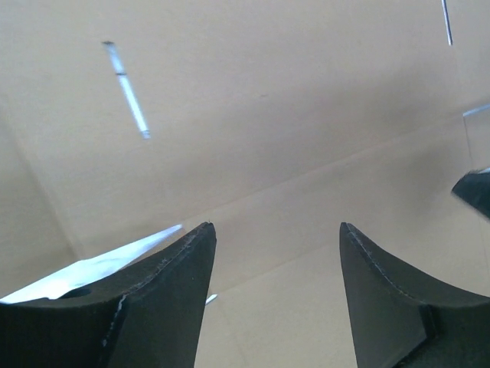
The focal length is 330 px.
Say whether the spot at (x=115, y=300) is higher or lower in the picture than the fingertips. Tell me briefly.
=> The spot at (x=115, y=300) is lower in the picture.
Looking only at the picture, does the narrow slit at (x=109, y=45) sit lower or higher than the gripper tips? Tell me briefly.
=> In the picture, the narrow slit at (x=109, y=45) appears higher than the gripper tips.
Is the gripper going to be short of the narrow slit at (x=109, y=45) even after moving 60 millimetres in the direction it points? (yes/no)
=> yes
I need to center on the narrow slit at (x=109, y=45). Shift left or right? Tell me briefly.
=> It's left for the narrow slit at (x=109, y=45).
